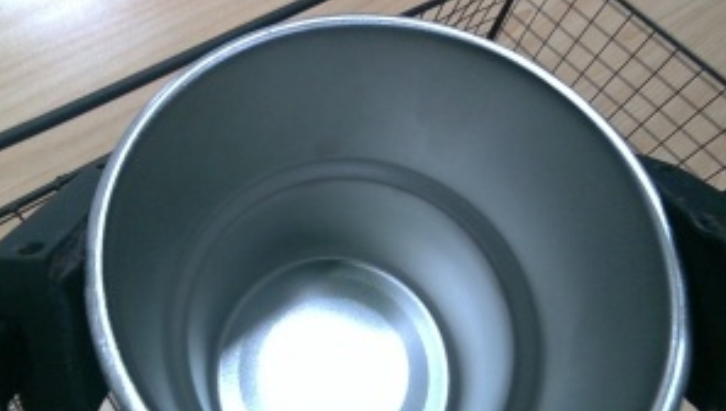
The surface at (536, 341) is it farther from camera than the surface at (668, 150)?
No
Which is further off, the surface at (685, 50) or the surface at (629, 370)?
The surface at (685, 50)
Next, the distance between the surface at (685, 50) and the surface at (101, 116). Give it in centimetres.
About 27.4 cm
